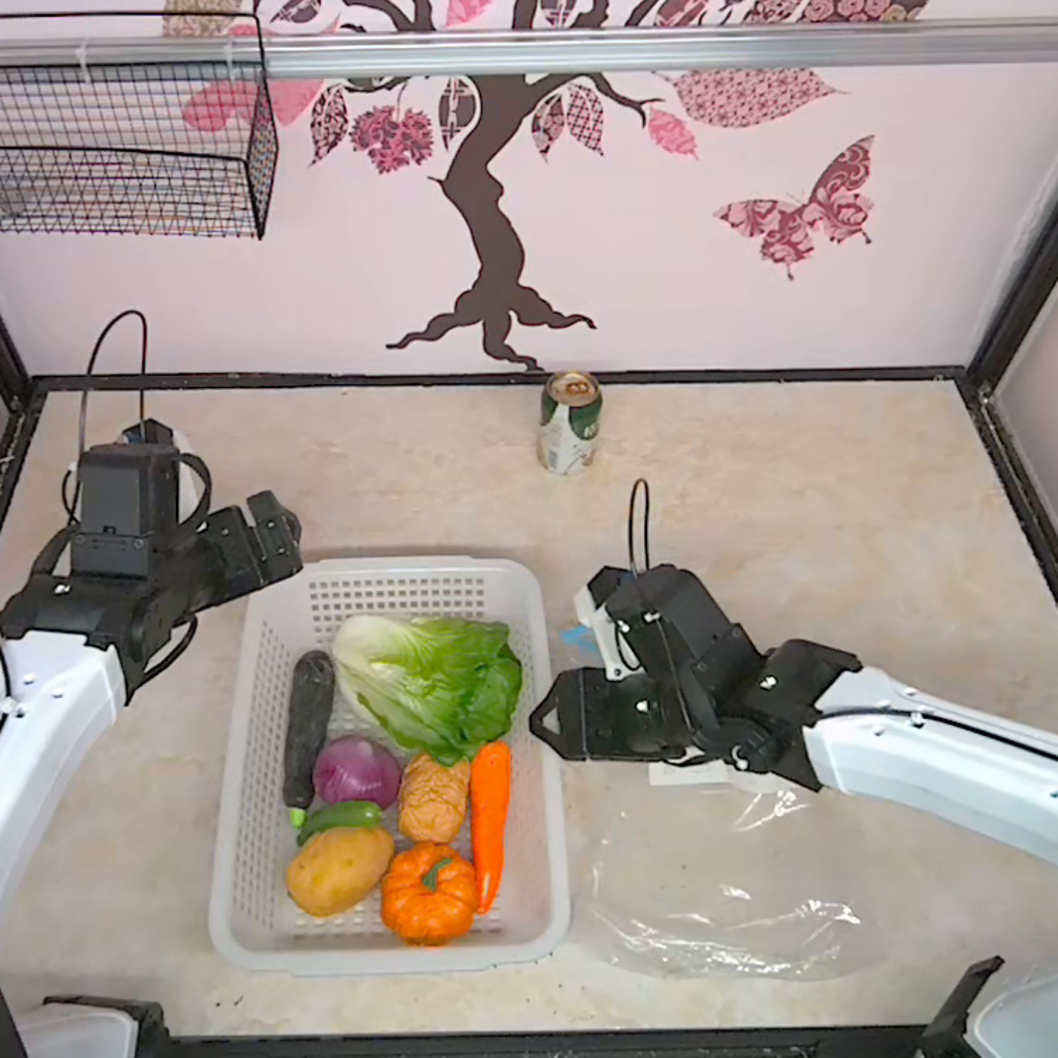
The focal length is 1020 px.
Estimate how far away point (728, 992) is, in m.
0.816
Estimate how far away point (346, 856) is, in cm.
81.6
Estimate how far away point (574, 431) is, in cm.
108.1
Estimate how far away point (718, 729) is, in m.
0.636
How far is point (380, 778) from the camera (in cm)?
85.8
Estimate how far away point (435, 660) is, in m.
0.871
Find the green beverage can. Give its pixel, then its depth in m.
(569, 421), 1.068 m
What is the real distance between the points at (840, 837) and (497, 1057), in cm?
34.8
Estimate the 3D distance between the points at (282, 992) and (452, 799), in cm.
20.1
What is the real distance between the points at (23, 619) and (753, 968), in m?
0.581
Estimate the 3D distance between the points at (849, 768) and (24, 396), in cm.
104.2
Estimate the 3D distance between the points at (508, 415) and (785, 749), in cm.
66.7
